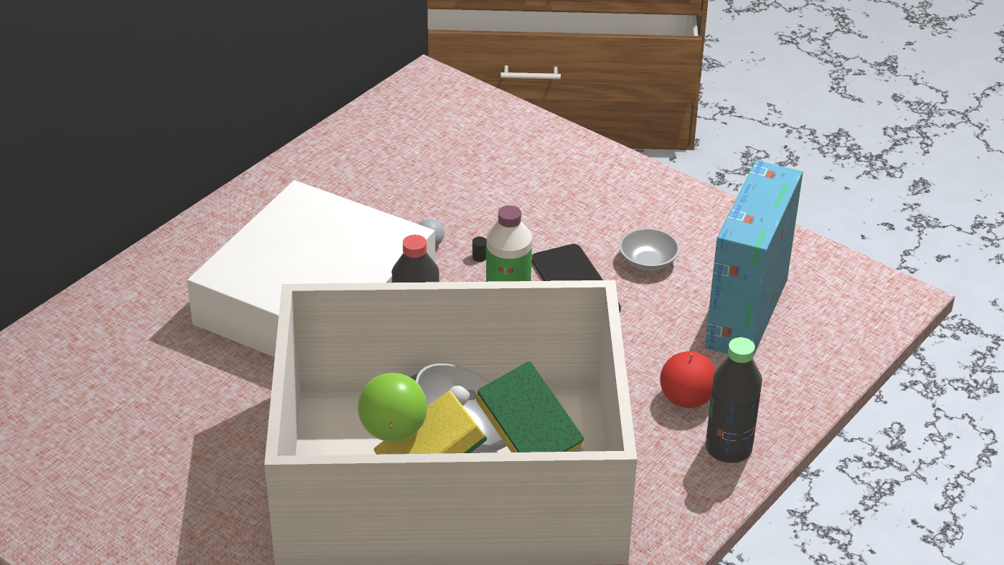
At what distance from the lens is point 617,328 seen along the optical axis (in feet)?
6.942

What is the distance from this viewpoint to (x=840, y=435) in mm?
3207

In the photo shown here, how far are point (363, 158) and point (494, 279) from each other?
0.374 m

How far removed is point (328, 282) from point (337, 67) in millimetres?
499

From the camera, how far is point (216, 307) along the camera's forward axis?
232.2 cm

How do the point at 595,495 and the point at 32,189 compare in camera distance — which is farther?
the point at 32,189

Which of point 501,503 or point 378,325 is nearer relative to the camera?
point 501,503

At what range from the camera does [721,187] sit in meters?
3.760

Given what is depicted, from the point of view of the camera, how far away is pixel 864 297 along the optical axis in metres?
2.424

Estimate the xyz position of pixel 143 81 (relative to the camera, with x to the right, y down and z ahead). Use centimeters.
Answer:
(-46.9, -26.3, 237.5)

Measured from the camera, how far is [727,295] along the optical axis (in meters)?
2.275

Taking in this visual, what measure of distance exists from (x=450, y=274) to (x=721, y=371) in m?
0.477

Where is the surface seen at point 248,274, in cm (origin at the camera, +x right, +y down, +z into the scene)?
(-32.5, -1.0, 232.7)

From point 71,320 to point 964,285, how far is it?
1.865 m

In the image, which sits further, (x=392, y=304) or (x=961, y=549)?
(x=961, y=549)

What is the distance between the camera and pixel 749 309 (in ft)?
7.465

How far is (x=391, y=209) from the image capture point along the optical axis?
2.561 metres
